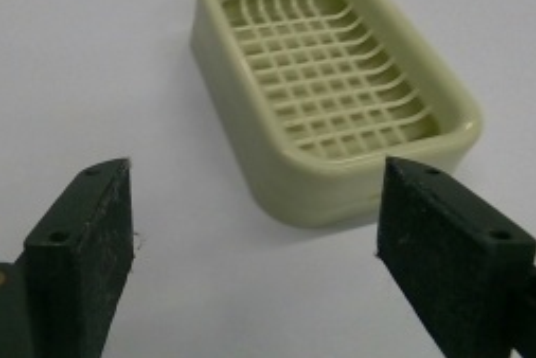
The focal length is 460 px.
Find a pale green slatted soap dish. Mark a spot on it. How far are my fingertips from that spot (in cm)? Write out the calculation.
Where the fingertips would meet: at (249, 196), depth ≈ 11.4 cm
Pale green slatted soap dish: at (335, 92), depth ≈ 19.2 cm
Ahead = object depth − fingertip depth = 19.2 − 11.4 = 7.8 cm
Right of the fingertips ≈ 4.3 cm
Down from the fingertips ≈ -3.8 cm
Straight-line distance = √(ahead² + right² + down²) = √(7.8² + 4.3² + (-3.8)²) = 9.7 cm
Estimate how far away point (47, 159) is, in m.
0.180
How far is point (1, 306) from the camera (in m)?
0.062
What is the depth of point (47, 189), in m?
0.172
